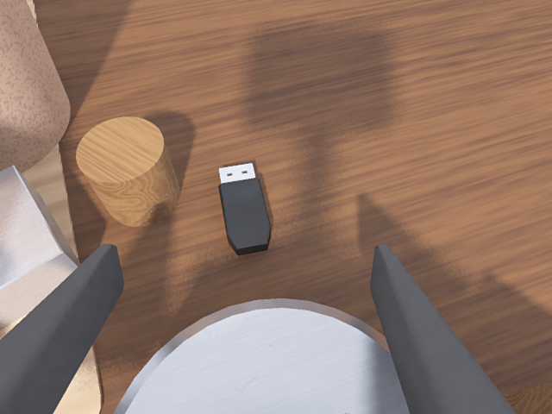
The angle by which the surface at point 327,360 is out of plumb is 90°.
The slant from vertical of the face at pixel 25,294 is 0°.
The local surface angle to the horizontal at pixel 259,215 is 0°.
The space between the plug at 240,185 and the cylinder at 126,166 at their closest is 1.7 cm.
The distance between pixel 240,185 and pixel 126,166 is 4.3 cm.
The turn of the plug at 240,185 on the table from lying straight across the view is 78°.
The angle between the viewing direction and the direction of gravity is 32°.
